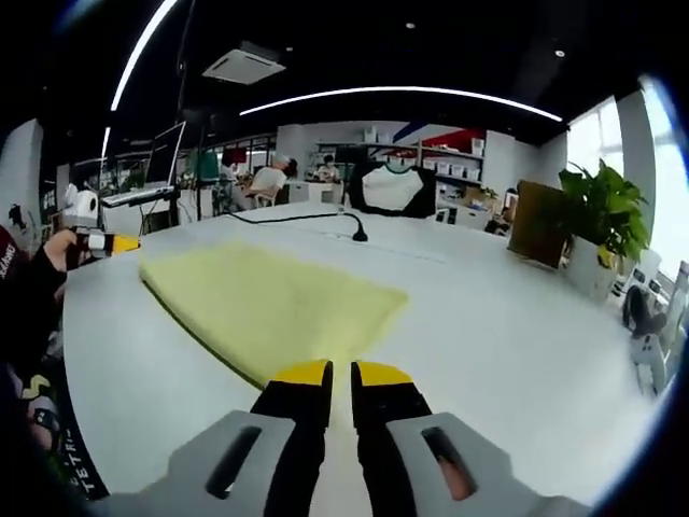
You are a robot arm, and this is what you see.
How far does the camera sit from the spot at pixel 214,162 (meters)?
From where the picture was taken, the spot at pixel 214,162 is about 1.623 m away.
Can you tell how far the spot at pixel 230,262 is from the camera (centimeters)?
In this image, the depth of the spot at pixel 230,262 is roughly 35.1 cm.
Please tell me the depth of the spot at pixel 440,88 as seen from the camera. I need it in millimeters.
Seen from the camera, the spot at pixel 440,88 lies at a depth of 2622 mm.
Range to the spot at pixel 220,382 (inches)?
The camera sees the spot at pixel 220,382 at a depth of 5.5 in.
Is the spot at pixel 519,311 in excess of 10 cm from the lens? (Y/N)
Y
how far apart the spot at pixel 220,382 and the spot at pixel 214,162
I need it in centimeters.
The 3D distance between the spot at pixel 220,382 and the spot at pixel 214,162 comes to 202.0 cm.
